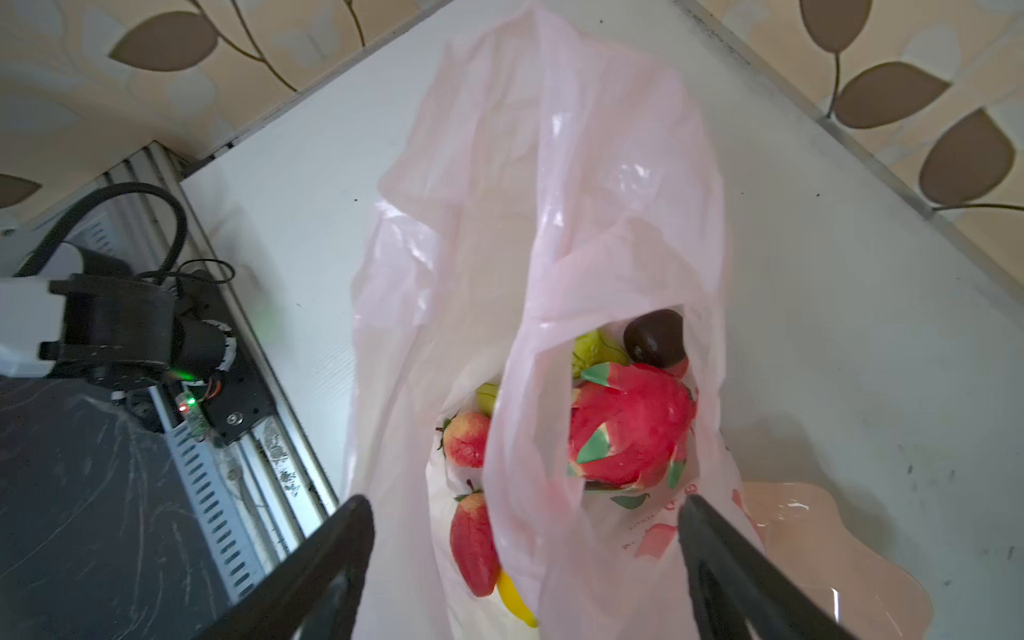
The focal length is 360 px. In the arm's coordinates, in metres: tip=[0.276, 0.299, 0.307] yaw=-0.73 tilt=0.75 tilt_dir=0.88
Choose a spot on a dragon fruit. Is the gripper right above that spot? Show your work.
Dragon fruit: pixel (633, 426)
Spot straight below the gripper: (530, 450)
Error right in the image ≈ 0.082 m
Error up in the image ≈ 0.022 m
Image right, in the arm's axes = (cos(yaw), sin(yaw)) = (cos(-0.73), sin(-0.73)) = (0.745, -0.667)
Image up, in the arm's axes = (-sin(yaw), cos(yaw)) = (0.667, 0.745)
Move = error right · image right + error up · image up = 0.082 · (0.745, -0.667) + 0.022 · (0.667, 0.745) = (0.076, -0.038) m
Target = tip + move = (0.276, 0.299) + (0.076, -0.038) = (0.352, 0.261) m
Distance to move = √(0.076² + (-0.038)²) = 0.085 m
Lined up (within 0.02 m)? 0.085 ≥ 0.02, so no
